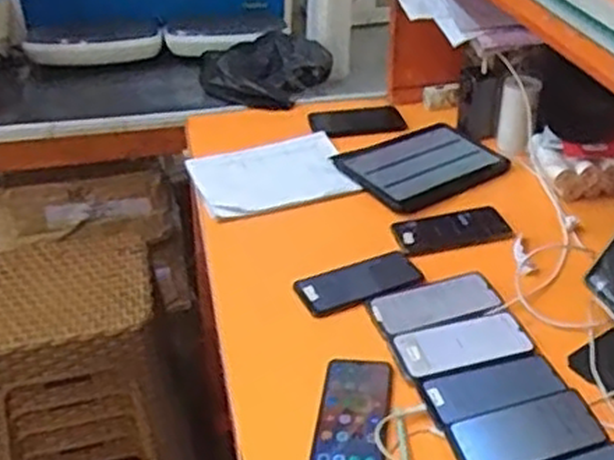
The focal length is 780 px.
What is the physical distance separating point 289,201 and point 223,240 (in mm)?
129

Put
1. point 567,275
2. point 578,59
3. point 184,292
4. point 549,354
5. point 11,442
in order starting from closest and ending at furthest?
point 549,354, point 567,275, point 578,59, point 11,442, point 184,292

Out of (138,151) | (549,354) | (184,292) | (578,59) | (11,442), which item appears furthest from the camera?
(184,292)

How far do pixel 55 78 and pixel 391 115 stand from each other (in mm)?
608

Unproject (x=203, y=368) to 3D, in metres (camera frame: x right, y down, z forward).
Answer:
(-0.171, 0.234, 1.395)

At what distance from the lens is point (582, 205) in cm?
121.0

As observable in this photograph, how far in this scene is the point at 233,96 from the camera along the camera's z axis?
5.053 ft

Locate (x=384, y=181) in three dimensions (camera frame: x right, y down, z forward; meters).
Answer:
(0.130, -0.080, 1.283)

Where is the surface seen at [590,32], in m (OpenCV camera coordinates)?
(0.439, -0.306, 1.136)

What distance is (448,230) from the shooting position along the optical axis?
1.154m

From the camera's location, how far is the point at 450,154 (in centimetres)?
132.9

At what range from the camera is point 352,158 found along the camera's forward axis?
1.298 meters

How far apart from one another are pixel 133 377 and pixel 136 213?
1.339 feet

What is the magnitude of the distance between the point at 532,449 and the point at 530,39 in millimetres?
693

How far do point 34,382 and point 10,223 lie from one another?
438 mm

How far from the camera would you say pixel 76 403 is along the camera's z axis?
1.360 meters

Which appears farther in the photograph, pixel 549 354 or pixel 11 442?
pixel 11 442

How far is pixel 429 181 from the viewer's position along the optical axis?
128.0 cm

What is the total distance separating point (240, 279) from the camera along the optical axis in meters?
1.197

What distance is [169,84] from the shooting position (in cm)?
153.0

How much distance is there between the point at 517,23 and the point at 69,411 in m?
0.961

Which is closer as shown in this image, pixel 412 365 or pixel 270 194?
pixel 412 365

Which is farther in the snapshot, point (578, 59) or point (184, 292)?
point (184, 292)
